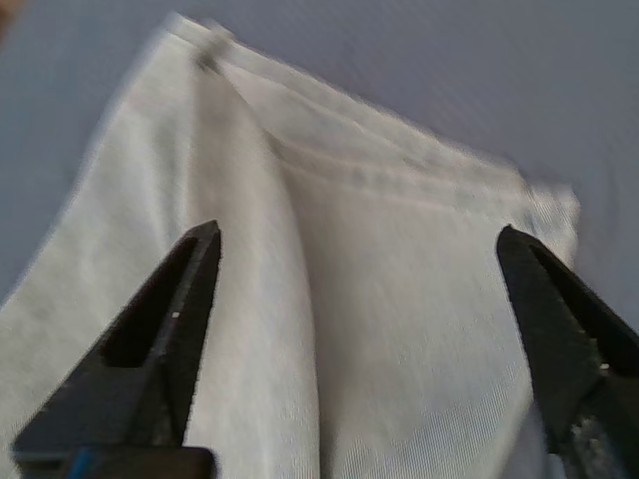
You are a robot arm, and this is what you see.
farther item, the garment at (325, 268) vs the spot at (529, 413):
the garment at (325, 268)
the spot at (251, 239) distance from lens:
29 cm
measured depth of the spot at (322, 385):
25 cm
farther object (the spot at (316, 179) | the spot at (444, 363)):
the spot at (316, 179)
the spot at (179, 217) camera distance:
30 cm
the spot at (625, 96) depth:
27 cm
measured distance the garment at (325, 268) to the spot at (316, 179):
6 cm
